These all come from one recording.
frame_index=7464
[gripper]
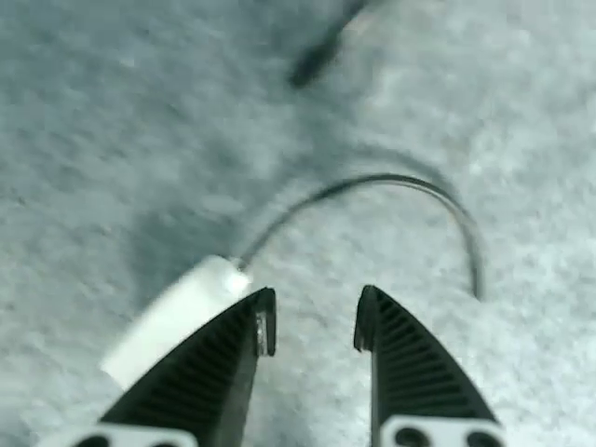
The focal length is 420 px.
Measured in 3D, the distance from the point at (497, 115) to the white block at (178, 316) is 5.0 inches.
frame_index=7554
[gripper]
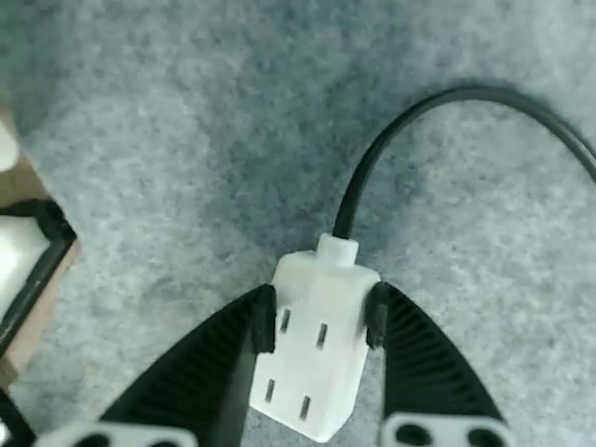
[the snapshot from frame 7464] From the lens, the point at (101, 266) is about 6.1 inches away.
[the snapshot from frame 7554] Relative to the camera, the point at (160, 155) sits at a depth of 4.5 inches.
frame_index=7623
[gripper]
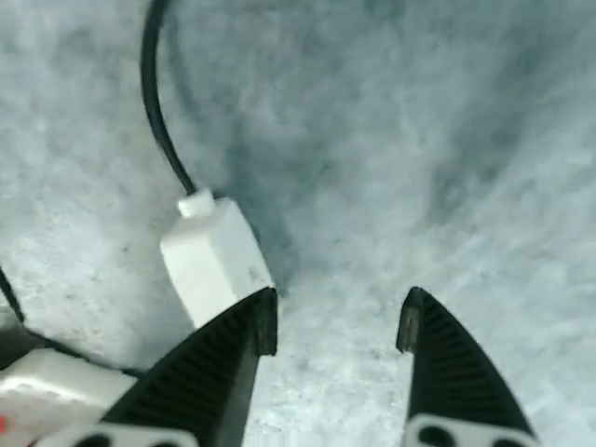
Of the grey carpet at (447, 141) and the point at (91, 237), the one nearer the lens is the grey carpet at (447, 141).
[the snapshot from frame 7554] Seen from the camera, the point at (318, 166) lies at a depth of 4.6 inches.
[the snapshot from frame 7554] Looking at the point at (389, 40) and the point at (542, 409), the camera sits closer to the point at (389, 40).
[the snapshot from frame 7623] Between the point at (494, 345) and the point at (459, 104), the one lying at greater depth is the point at (494, 345).
